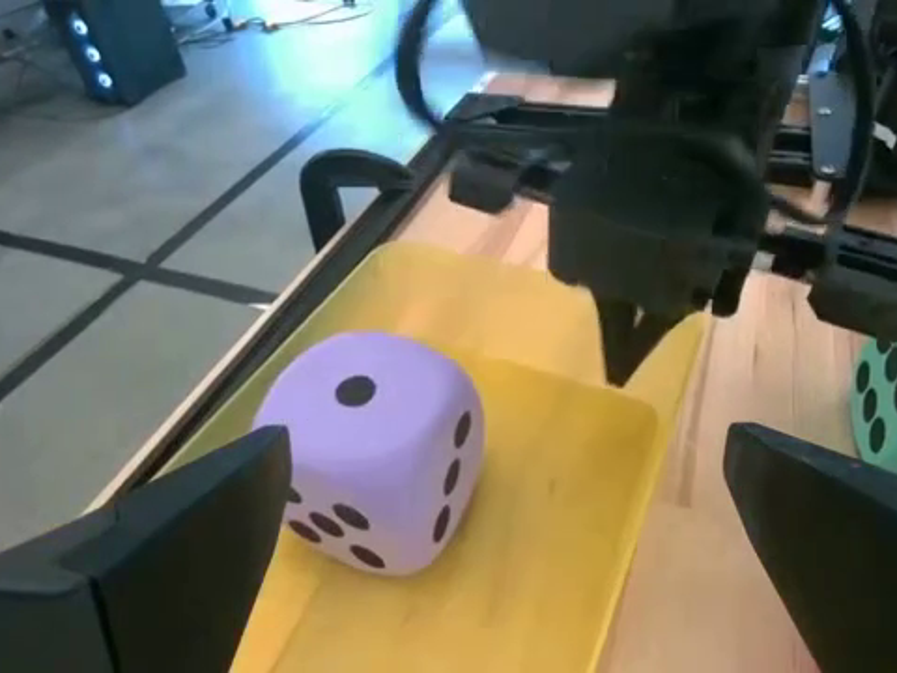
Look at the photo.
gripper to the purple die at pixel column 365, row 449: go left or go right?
left
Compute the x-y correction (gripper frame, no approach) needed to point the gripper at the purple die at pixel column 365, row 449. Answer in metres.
left 0.047 metres, down 0.062 metres
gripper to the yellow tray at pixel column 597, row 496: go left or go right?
right
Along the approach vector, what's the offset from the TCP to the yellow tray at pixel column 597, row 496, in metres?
0.160 metres
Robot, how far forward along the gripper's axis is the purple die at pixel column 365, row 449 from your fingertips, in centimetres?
10.7 centimetres
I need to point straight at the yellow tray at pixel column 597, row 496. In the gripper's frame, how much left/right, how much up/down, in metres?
right 0.056 metres, down 0.119 metres
